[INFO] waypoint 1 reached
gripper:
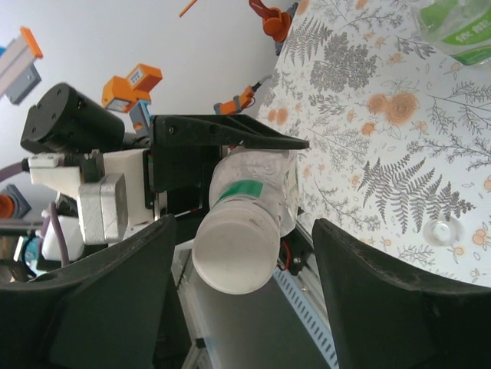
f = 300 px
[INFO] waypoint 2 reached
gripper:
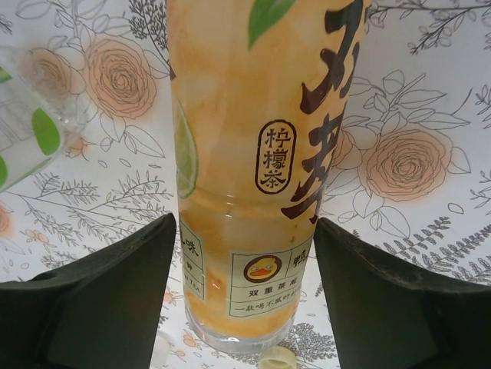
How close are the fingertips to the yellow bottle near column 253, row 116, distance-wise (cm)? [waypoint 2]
7.6 cm
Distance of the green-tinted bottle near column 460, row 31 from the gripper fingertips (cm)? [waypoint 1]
28.5 cm
